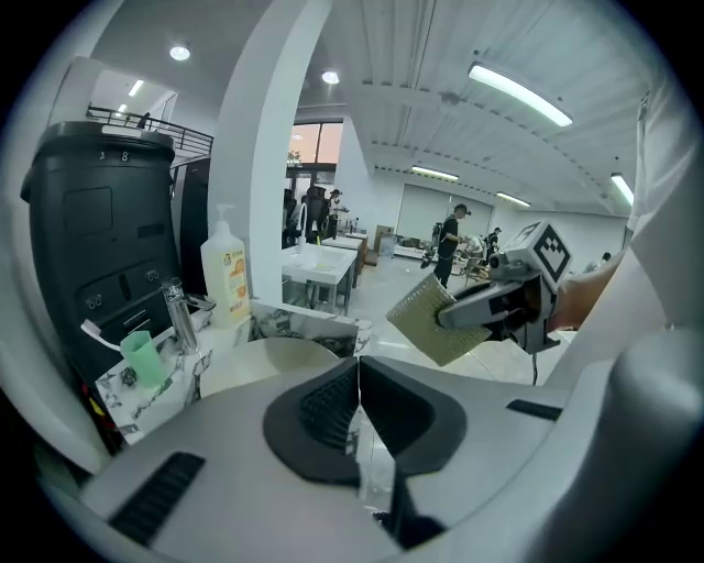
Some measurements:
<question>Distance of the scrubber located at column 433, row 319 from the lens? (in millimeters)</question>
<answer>192</answer>
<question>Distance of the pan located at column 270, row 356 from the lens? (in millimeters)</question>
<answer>424</answer>
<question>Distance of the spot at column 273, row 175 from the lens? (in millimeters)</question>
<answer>552</answer>
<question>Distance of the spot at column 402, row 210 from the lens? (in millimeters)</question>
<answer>4541</answer>
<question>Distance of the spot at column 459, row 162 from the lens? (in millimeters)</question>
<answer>3060</answer>
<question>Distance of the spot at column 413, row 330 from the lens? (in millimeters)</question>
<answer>204</answer>
